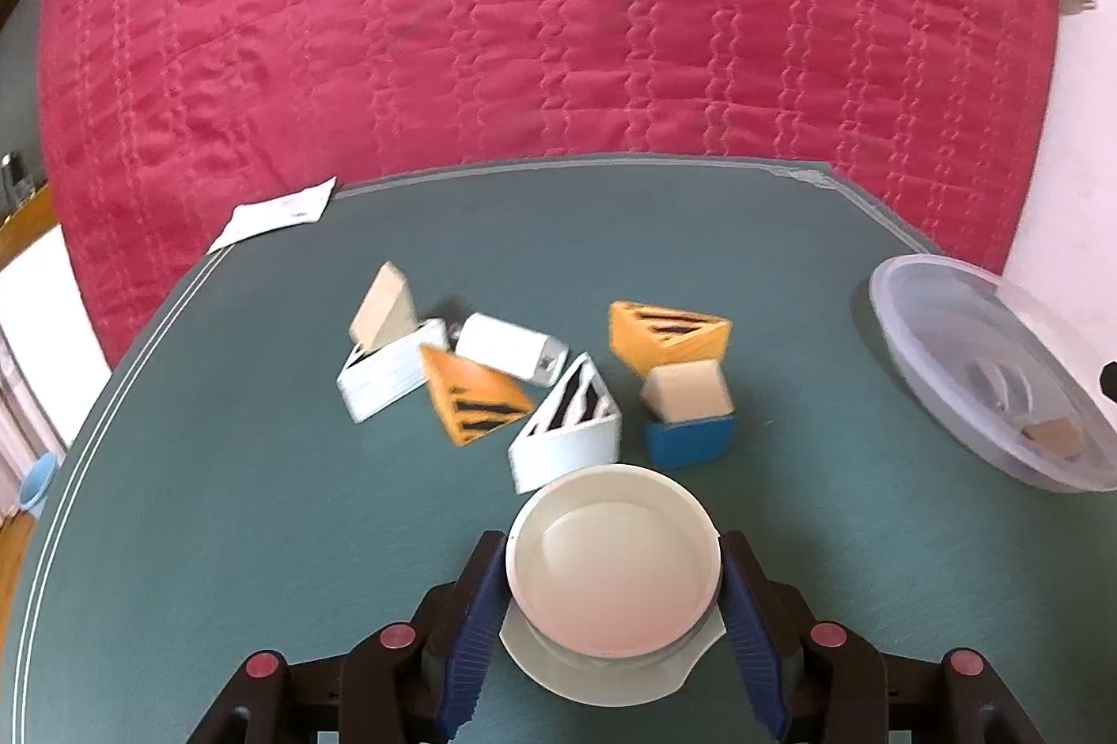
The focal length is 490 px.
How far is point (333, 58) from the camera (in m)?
0.373
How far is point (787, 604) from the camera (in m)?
0.083
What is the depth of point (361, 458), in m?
0.200
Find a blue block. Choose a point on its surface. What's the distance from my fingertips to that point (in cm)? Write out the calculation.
Where the fingertips would meet: pixel (616, 540), depth ~ 13.1 cm
Blue block: pixel (694, 442), depth ~ 19.6 cm
Forward = object depth - fingertip depth = 19.6 - 13.1 = 6.5 cm
Right of the fingertips ~ 3.2 cm
Down from the fingertips ~ -2.3 cm
Straight-line distance = sqrt(forward**2 + right**2 + down**2) = sqrt(6.5**2 + 3.2**2 + (-2.3)**2) = 7.6 cm
